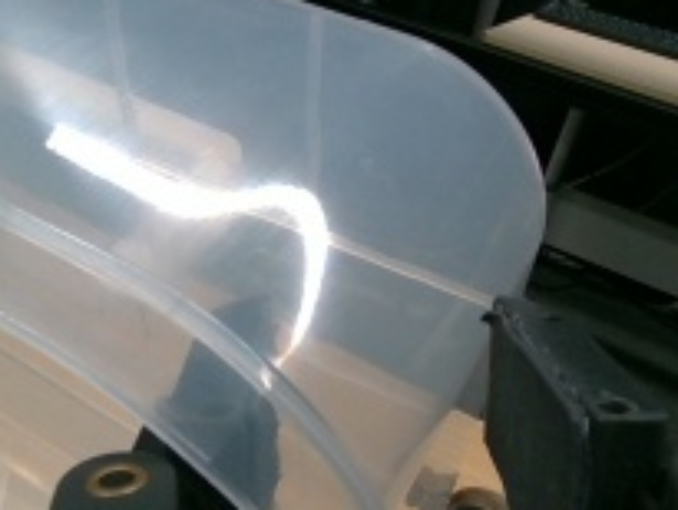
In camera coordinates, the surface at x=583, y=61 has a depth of 3.8ft.
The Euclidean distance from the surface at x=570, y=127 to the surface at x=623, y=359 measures 2.1ft.
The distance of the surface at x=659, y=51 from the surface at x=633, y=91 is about 1.1ft.
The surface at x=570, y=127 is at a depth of 5.0ft.
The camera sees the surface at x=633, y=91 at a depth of 3.5ft.
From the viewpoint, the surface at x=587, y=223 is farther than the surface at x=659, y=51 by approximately 1.1ft.
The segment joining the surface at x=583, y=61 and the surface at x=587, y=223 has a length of 1.9ft.
